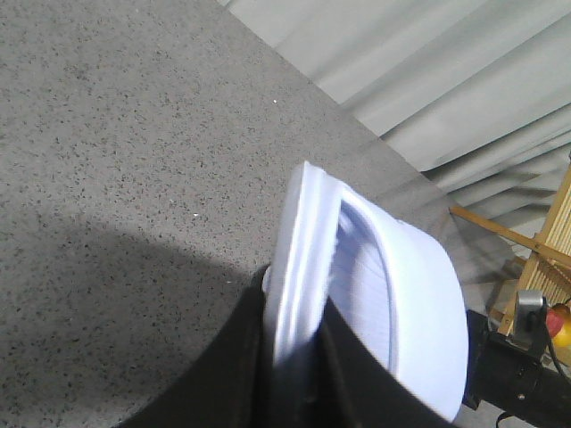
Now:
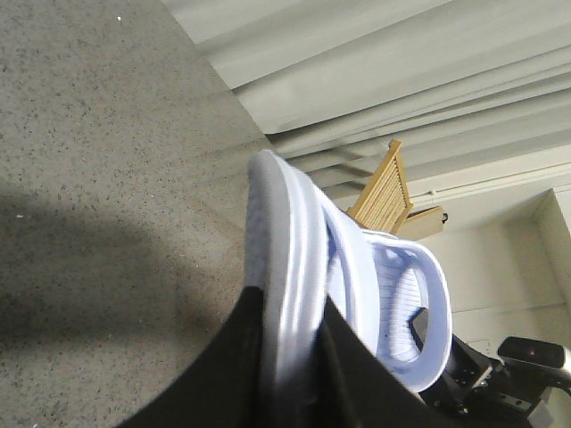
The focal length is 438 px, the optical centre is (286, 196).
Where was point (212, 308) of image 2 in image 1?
hidden
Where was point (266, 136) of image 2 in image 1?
[422, 174]
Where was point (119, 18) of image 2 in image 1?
[275, 101]
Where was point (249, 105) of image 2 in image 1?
[400, 147]
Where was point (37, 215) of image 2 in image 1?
[240, 279]
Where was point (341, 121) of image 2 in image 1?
[504, 142]
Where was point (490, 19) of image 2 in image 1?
out of view
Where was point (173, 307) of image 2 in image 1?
hidden
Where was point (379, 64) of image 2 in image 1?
[537, 73]
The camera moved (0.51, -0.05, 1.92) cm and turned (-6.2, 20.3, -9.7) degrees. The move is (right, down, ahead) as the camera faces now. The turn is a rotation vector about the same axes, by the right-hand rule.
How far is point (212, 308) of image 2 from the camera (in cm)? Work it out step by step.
In image 1: hidden, so can't triangulate
Estimated depth ~ 54.3 cm
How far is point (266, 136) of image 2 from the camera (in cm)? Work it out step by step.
In image 1: (422, 174)
Lens distortion: small
Corrected for the turn = (422, 174) rotated by (6.2, -20.3, 9.7) degrees = (269, 137)
Shift in x = 269 - 266 = 3 px, too small to triangulate
Estimated depth ~ 95.5 cm
